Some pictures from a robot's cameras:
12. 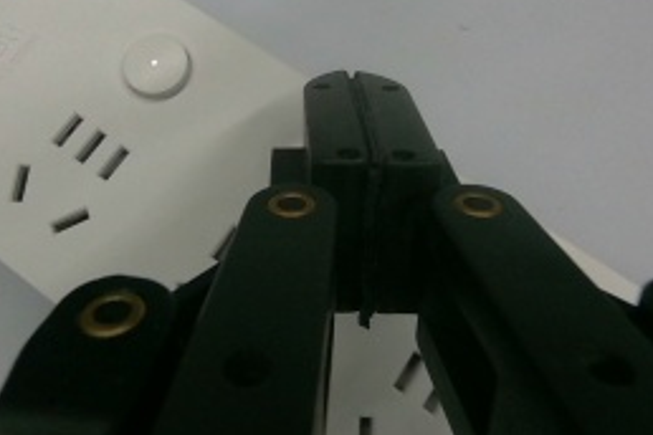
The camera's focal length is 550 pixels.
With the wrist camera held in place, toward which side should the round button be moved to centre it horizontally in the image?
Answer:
right
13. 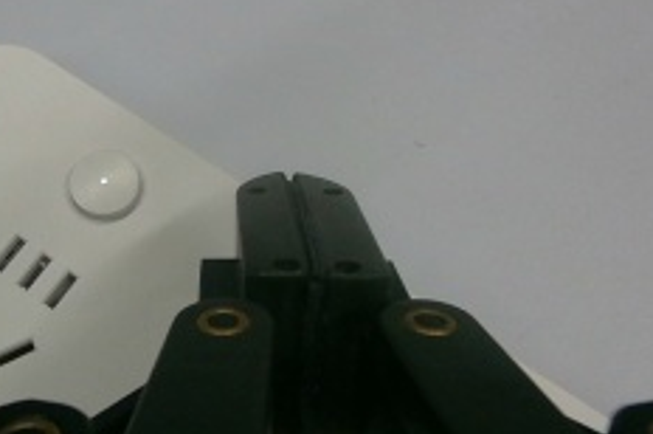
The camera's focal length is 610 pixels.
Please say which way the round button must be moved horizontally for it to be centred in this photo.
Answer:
right
